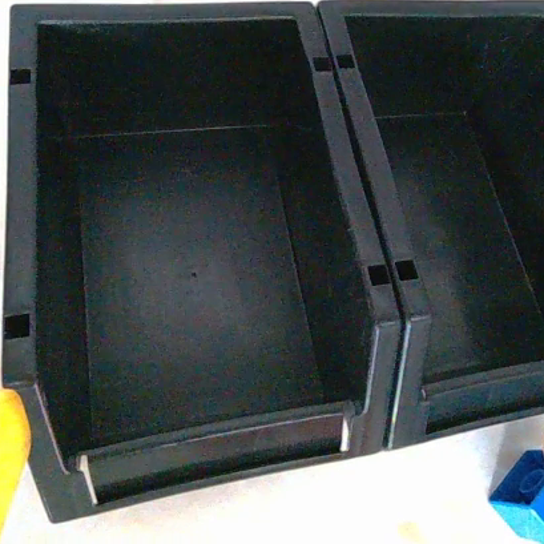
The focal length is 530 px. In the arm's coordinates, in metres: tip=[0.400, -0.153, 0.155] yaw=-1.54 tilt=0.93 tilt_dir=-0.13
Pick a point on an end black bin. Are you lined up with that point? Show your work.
End black bin: at (204, 321)
Going straight down, the gripper lands at: (227, 451)
Error right in the image ≈ -0.009 m
Error up in the image ≈ 0.056 m
Image right, in the arm's axes = (cos(yaw), sin(yaw)) = (cos(-1.54), sin(-1.54)) = (0.031, -1.000)
Image up, in the arm's axes = (-sin(yaw), cos(yaw)) = (1.000, 0.031)
Move = error right × image right + error up × image up = -0.009 × (0.031, -1.000) + 0.056 × (1.000, 0.031) = (0.056, 0.011) m
Goal = tip + move = (0.400, -0.153) + (0.056, 0.011) = (0.456, -0.142) m
Distance to move = √(0.056² + 0.011²) = 0.057 m
Lined up (within 0.02 m)? 0.057 ≥ 0.02, so no
